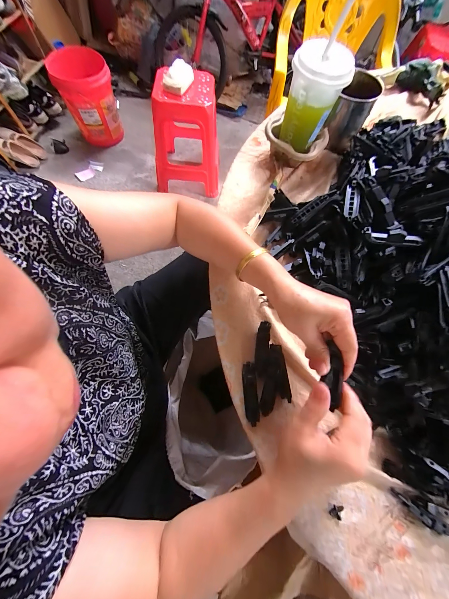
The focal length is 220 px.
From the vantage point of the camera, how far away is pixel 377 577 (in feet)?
0.780

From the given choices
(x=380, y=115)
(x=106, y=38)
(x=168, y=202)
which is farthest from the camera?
(x=106, y=38)

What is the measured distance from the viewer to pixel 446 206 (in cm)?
28.2

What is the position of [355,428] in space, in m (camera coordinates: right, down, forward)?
(0.125, 0.122, 0.208)

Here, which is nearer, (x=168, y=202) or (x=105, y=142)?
(x=168, y=202)

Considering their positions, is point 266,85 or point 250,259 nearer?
point 250,259

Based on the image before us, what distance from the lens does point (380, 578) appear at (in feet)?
0.779

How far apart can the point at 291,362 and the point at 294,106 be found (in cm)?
40.3

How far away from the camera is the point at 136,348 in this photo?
0.425 meters

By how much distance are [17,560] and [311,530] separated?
0.277 m

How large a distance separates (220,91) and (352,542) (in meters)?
2.309

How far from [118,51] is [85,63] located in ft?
1.643

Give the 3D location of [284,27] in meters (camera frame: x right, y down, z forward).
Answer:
(0.280, -1.280, 1.027)

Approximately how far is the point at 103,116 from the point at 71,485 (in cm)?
163.5

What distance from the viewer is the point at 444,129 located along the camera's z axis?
47.7 cm

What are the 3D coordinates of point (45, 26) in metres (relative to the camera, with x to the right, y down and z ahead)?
(-0.971, -1.478, 1.184)

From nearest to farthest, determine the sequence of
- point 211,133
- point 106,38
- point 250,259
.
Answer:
1. point 250,259
2. point 211,133
3. point 106,38

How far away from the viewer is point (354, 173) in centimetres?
34.9

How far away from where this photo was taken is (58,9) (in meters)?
1.187

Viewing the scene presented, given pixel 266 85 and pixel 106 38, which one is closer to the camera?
pixel 106 38

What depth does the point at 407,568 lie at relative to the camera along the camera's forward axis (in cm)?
24.1

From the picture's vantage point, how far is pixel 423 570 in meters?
0.241

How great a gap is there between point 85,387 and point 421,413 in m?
0.401
